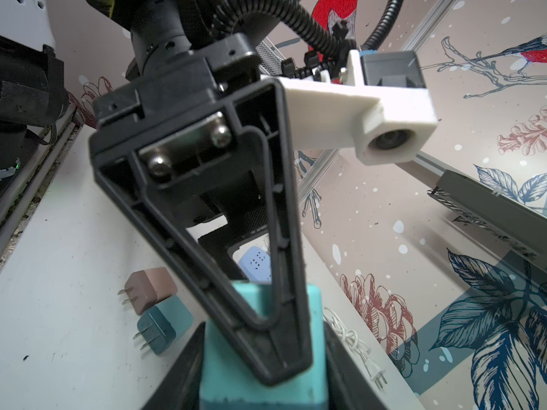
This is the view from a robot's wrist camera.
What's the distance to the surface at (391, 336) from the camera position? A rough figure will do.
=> 0.61 meters
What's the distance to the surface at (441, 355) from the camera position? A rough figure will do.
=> 0.54 meters
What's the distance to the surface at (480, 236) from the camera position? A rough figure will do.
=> 0.56 meters
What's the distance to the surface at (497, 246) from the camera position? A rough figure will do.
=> 0.54 meters
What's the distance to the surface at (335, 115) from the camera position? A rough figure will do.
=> 0.12 meters
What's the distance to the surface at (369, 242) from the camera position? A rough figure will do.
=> 0.73 meters
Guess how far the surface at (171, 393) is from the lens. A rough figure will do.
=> 0.06 meters
